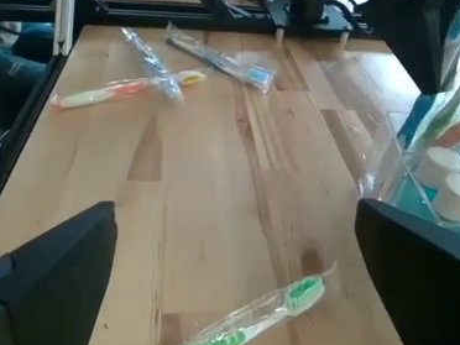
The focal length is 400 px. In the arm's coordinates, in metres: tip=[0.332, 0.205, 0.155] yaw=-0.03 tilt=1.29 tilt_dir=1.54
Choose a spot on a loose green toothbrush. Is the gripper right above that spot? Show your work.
Loose green toothbrush: pixel (241, 325)
Spot straight below the gripper: below the image
Gap right in the image ≈ 0.014 m
Gap up in the image ≈ 0.055 m
Image right, in the arm's axes = (cos(yaw), sin(yaw)) = (cos(-0.03), sin(-0.03)) = (1.000, -0.030)
Image up, in the arm's axes = (-sin(yaw), cos(yaw)) = (0.030, 1.000)
Move = gap right × image right + gap up × image up = 0.014 × (1.000, -0.030) + 0.055 × (0.030, 1.000) = (0.016, 0.055) m
Target = tip + move = (0.332, 0.205) + (0.016, 0.055) = (0.348, 0.260) m
Distance to move = √(0.016² + 0.055²) = 0.057 m
Lined up (within 0.02 m)? 0.057 ≥ 0.02, so no
